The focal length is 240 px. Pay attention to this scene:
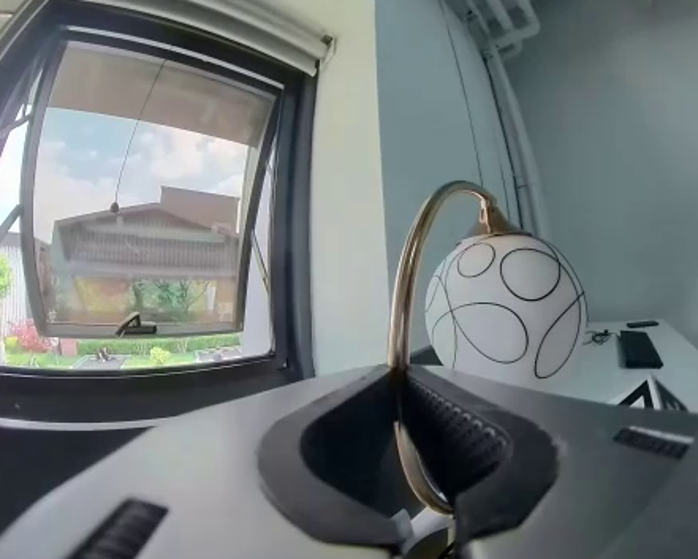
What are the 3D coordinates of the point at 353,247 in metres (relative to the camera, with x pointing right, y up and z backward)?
(0.007, 0.053, -0.397)

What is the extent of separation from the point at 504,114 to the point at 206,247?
1581 millimetres

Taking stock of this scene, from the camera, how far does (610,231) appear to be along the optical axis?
0.823 meters

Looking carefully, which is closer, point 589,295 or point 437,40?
point 437,40

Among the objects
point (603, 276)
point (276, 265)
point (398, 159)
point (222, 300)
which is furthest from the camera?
point (603, 276)

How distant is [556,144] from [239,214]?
67.83 inches

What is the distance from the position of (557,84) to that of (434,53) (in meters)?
1.255

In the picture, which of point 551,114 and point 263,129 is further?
point 551,114

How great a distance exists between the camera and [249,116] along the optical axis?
20.56 inches

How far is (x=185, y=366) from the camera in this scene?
411 mm

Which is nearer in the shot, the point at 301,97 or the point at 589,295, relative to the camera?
the point at 301,97

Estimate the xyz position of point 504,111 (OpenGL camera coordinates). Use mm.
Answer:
(872, 980, -997)

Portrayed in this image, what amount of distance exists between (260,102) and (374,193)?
47.1 cm

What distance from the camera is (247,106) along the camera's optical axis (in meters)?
0.512

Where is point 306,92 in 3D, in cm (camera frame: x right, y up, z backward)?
(-13.2, 48.3, -52.6)

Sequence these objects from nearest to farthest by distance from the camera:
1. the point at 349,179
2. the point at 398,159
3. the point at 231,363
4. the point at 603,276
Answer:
1. the point at 398,159
2. the point at 349,179
3. the point at 231,363
4. the point at 603,276

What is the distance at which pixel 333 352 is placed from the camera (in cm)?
45.6

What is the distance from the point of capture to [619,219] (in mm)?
773

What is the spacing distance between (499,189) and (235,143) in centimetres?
94.1

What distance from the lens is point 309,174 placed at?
1.720 ft

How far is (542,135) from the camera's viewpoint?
103.4 cm

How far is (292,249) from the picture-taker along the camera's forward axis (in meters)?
0.524

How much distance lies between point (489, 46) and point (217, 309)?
6.892 ft
